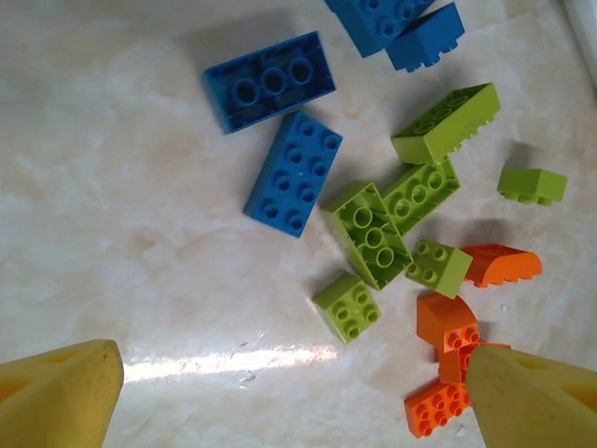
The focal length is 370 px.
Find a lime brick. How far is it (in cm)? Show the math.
Location: (349, 308)
Opposite edges: (331, 284), (365, 328)
Size in the image = √((365 − 331)² + (328 − 284)²) = 56 px
Physical size ≈ 3.6 cm
Distance from the camera = focal length × physical size / size in the image = 370 × 3.6 / 56 = 23.8 cm
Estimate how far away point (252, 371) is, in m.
0.234
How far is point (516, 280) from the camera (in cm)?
27.2
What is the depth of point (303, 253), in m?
0.234
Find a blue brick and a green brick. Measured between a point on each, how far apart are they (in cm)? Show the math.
Blue brick: pixel (299, 161), depth ≈ 19.8 cm
Green brick: pixel (357, 217), depth ≈ 22.9 cm
Offset across the image ≈ 4.7 cm
Depth offset = 22.9 − 19.8 = 3.1 cm
Straight-line distance = √(offset across the image² + depth offset²) = √(4.7² + 3.1²) = 5.6 cm
